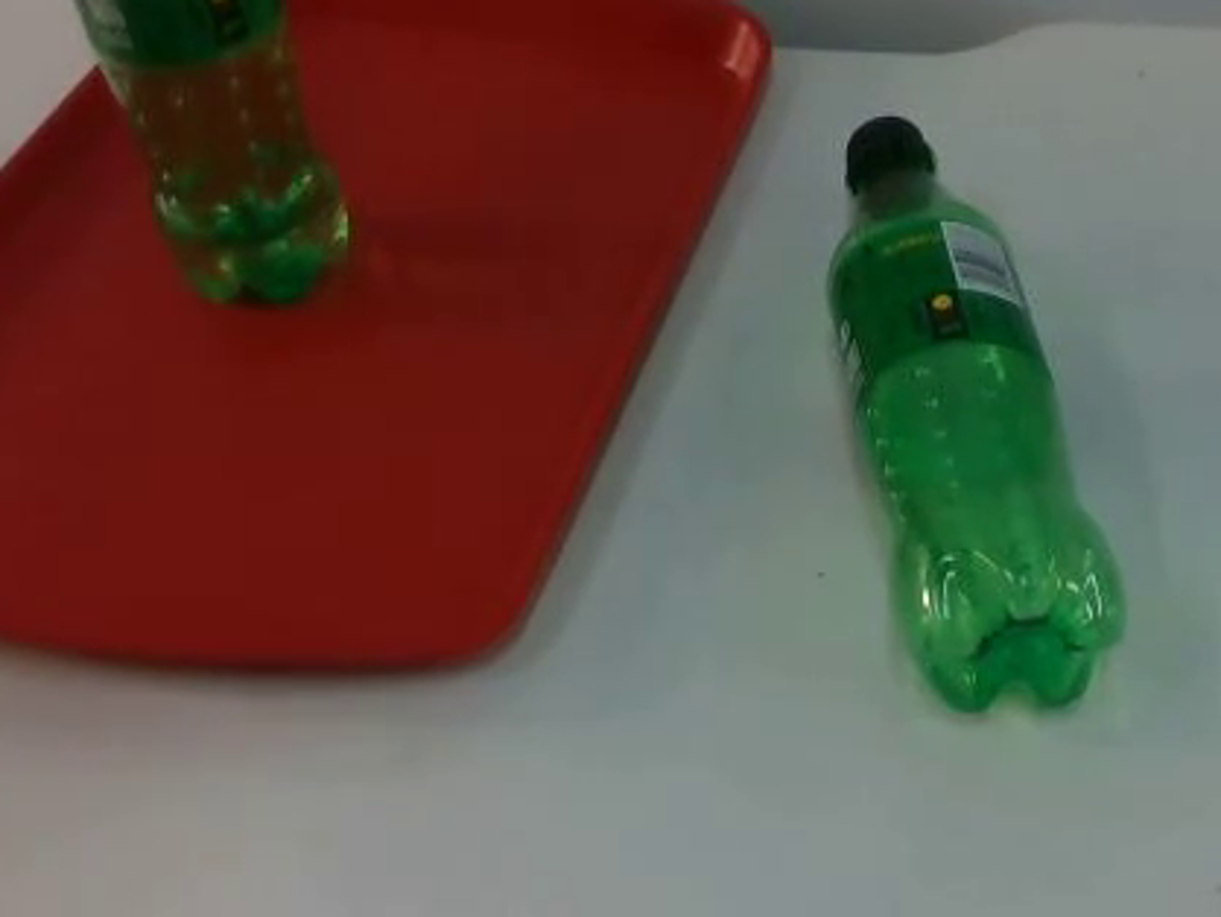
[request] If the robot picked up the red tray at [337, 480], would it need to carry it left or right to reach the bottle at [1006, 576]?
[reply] right
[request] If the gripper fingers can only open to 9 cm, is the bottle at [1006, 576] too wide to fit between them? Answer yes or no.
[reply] No.
